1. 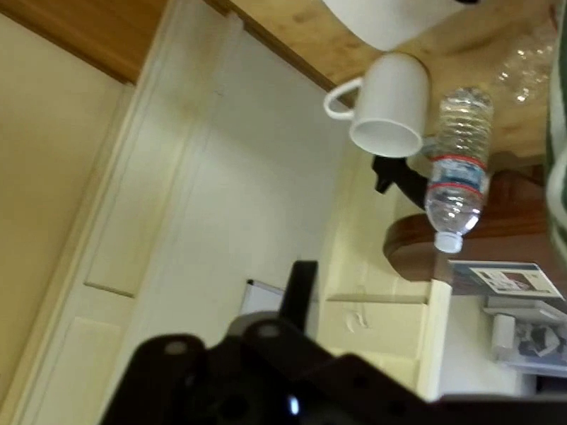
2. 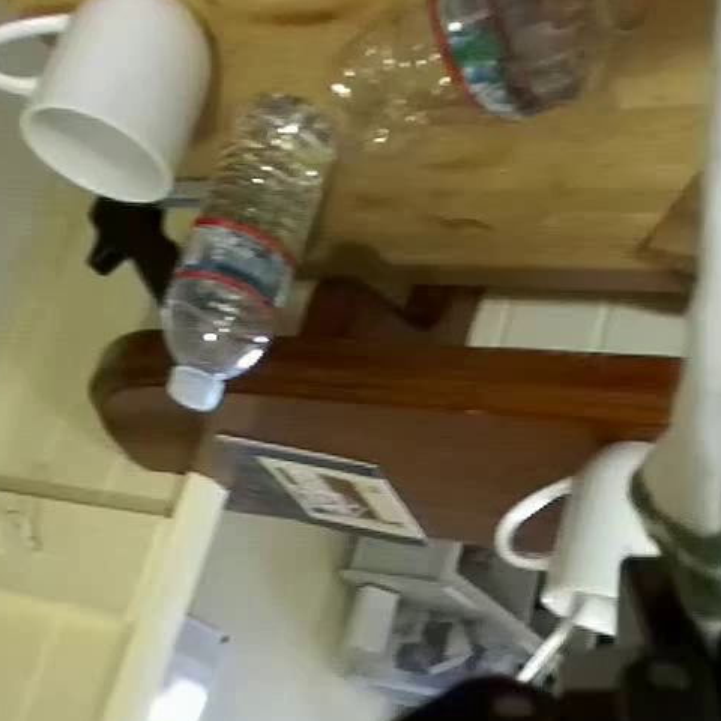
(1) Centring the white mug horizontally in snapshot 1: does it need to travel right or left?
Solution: Left
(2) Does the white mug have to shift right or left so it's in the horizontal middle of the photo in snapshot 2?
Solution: Right
